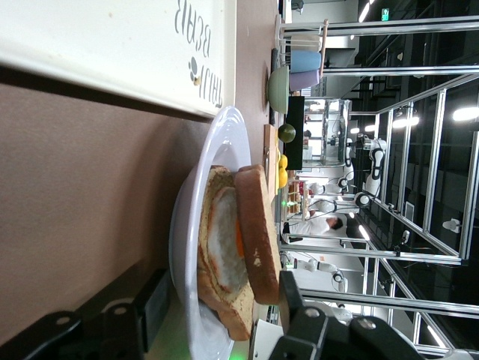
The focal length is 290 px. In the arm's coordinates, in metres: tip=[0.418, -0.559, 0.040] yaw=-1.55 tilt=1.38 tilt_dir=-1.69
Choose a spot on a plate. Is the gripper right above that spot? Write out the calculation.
Plate: at (205, 339)
Going straight down, the gripper lands at: (195, 290)
Offset right in the picture ≈ 0.020 m
Offset up in the picture ≈ -0.052 m
Picture right, in the arm's axes = (cos(yaw), sin(yaw)) = (cos(-1.55), sin(-1.55)) = (0.021, -1.000)
Picture up, in the arm's axes = (-sin(yaw), cos(yaw)) = (1.000, 0.021)
Move = offset right × picture right + offset up × picture up = 0.020 × (0.021, -1.000) + (-0.052) × (1.000, 0.021) = (-0.052, -0.021) m
Target = tip + move = (0.418, -0.559) + (-0.052, -0.021) = (0.366, -0.580) m
Distance to move = √((-0.052)² + (-0.021)²) = 0.056 m
Lined up (within 0.02 m)? 0.056 ≥ 0.02, so no
